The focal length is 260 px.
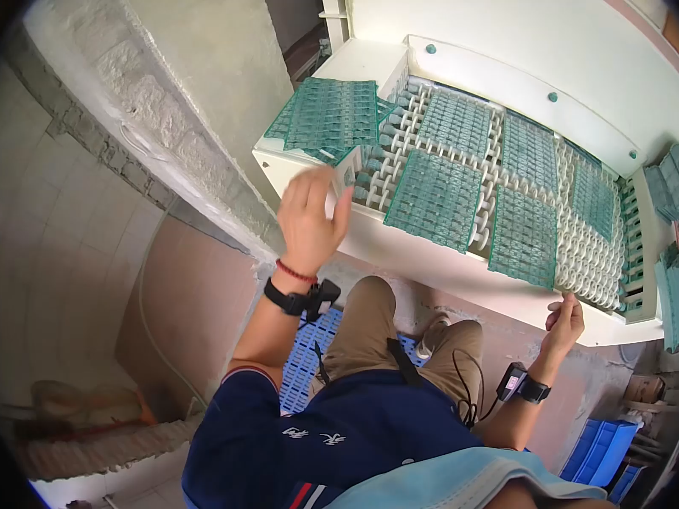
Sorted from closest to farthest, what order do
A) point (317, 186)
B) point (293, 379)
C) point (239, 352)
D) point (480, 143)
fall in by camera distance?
point (317, 186) < point (239, 352) < point (480, 143) < point (293, 379)

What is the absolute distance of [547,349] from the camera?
301mm

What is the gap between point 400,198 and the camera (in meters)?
0.43

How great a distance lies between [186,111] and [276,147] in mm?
293

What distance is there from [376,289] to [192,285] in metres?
1.34

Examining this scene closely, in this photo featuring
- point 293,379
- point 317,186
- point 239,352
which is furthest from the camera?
point 293,379

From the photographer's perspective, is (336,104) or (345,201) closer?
(345,201)

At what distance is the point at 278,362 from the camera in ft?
1.25

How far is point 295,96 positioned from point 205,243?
1400 mm

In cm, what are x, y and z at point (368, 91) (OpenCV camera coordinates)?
(5.0, -28.4, 39.0)

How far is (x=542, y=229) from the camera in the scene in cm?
37.6

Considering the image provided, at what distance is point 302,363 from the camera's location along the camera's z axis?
0.62 metres

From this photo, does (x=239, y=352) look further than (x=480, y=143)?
No

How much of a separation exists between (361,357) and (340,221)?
1.072 feet

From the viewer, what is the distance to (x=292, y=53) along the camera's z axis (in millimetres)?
1991

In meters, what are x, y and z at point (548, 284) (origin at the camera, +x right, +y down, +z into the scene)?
(0.366, 0.057, 0.346)

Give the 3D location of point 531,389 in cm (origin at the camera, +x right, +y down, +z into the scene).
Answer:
(31.3, 22.8, 30.0)

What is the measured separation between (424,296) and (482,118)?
95.6 cm

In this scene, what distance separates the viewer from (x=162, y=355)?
1317mm

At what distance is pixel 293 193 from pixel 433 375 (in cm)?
49.7

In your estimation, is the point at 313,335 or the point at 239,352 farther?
the point at 313,335

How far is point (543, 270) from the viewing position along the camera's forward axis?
356mm

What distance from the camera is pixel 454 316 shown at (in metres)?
1.21
